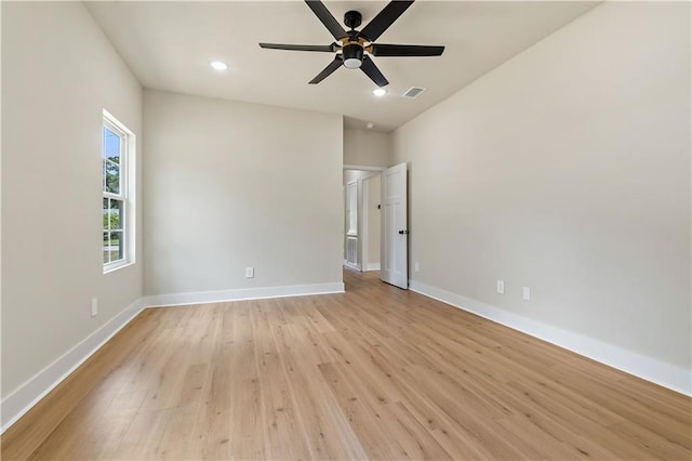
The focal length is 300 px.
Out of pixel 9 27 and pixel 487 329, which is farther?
pixel 487 329

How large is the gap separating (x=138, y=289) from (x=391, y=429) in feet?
11.1

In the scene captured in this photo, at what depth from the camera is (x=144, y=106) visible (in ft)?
12.1

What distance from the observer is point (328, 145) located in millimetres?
4504

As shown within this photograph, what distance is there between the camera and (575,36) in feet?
7.92

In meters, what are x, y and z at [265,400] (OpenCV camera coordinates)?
(-0.46, 0.98, 1.73)

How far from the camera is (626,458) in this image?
4.29 feet

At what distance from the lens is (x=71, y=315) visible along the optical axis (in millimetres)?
2086

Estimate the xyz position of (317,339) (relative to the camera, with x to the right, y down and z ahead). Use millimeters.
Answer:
(-257, 973, 2688)

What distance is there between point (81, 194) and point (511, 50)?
3.85 meters

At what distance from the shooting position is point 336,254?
4.55 meters

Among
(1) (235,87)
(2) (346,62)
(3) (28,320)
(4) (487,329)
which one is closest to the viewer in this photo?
(3) (28,320)

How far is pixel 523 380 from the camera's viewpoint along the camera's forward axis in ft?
6.48

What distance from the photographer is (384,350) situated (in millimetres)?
2447

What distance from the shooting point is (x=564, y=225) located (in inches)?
99.0

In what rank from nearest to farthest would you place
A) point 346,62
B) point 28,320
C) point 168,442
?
1. point 168,442
2. point 28,320
3. point 346,62

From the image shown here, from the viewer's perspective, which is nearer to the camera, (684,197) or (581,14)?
(684,197)

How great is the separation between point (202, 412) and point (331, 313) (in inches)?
78.0

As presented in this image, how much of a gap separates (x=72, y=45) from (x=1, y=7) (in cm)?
70

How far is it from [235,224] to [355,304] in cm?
193

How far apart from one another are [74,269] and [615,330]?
391 centimetres

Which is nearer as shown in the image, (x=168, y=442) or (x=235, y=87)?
(x=168, y=442)

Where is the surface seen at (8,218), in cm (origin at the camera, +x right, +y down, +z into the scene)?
(-171, -6, 152)
